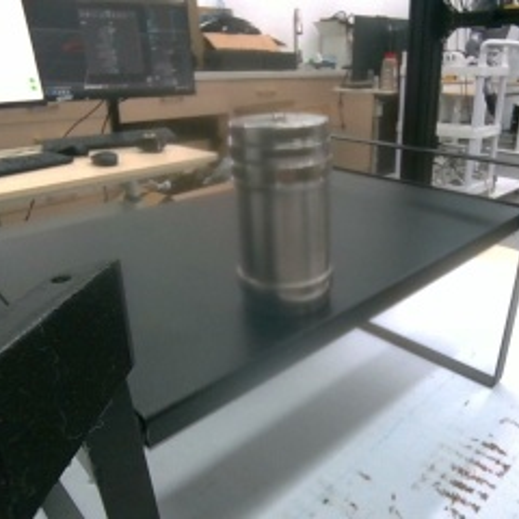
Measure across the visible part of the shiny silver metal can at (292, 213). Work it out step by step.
Real span ≈ 3.6 cm
Edge pixels: (237, 214), (326, 213)
Apparent span = √((326 - 237)² + (214 - 213)²) = 89 px
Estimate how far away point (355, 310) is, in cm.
21.2
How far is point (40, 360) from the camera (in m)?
0.063
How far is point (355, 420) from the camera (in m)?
0.352
